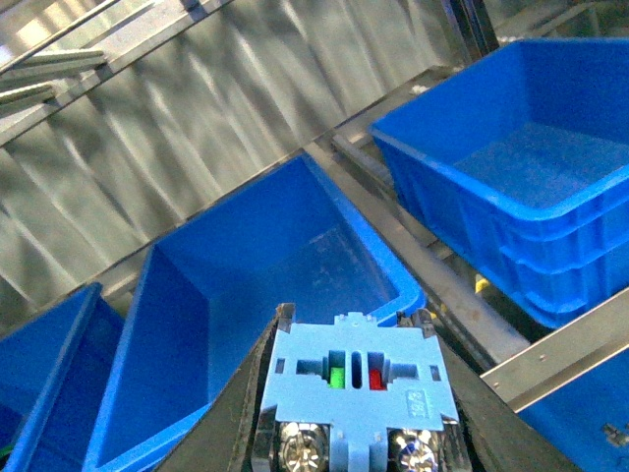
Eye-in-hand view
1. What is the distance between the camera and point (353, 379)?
7.8 cm.
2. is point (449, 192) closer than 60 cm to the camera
Yes.
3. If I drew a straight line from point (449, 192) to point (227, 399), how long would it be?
44.8 cm.
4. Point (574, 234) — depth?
34.8 cm.
